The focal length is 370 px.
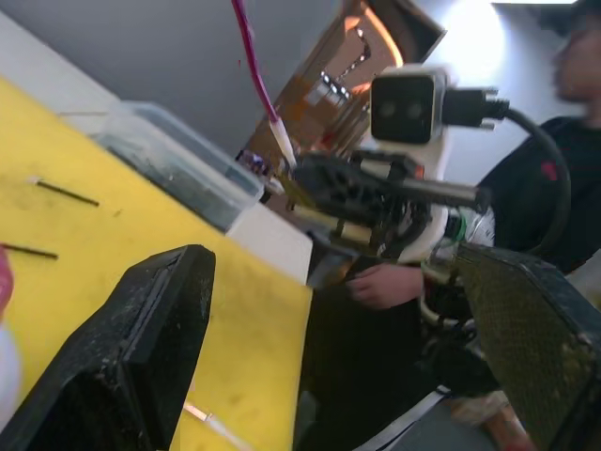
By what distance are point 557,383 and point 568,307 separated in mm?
13

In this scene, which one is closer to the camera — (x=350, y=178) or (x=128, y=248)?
(x=350, y=178)

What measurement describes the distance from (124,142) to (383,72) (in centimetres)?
32.9

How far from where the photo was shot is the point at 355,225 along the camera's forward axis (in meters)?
0.197

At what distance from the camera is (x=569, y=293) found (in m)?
0.070

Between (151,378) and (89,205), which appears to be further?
(89,205)

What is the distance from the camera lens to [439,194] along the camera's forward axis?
0.184m

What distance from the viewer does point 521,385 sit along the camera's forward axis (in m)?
0.070

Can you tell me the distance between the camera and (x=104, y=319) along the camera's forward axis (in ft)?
0.207

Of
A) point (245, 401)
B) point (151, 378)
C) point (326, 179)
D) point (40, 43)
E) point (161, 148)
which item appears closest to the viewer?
point (151, 378)

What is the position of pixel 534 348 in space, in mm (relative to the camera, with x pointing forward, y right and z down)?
(68, 43, 23)

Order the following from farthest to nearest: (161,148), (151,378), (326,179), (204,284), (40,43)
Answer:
(40,43)
(161,148)
(326,179)
(204,284)
(151,378)

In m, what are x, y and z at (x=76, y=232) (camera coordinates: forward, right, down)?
(0.270, -0.165, 0.005)

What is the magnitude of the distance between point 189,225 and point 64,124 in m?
0.169

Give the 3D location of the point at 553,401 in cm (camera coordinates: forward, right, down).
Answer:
(6.2, 4.3, 3.0)

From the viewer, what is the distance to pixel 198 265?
8.5cm

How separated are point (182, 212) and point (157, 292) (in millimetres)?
341

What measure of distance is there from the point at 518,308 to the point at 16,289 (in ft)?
0.786

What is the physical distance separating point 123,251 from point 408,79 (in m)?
0.237

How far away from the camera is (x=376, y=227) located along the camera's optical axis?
7.66 inches

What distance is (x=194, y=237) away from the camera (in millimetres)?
372

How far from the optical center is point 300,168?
158mm

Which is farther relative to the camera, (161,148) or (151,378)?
(161,148)
